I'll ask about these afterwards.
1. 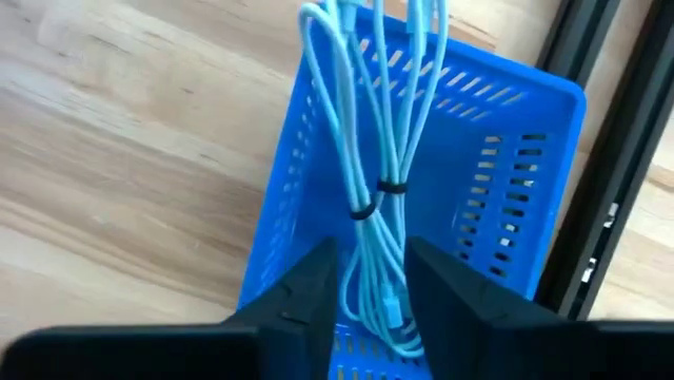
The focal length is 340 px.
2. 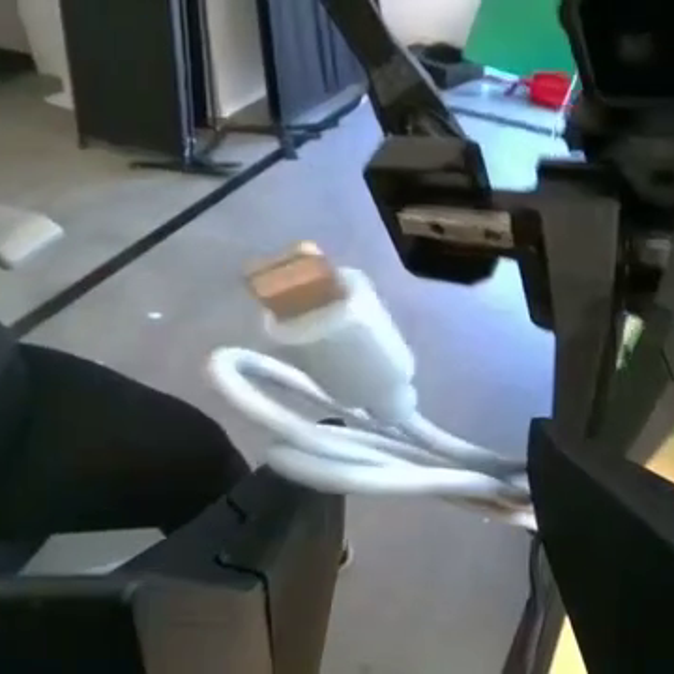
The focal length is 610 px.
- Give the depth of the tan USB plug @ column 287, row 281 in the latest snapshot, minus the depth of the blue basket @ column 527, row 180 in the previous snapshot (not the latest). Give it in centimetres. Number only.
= -7.6
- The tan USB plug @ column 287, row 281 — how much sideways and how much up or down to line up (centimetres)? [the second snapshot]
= 2.4 left, 3.4 up
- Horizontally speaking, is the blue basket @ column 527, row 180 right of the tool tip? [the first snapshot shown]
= yes
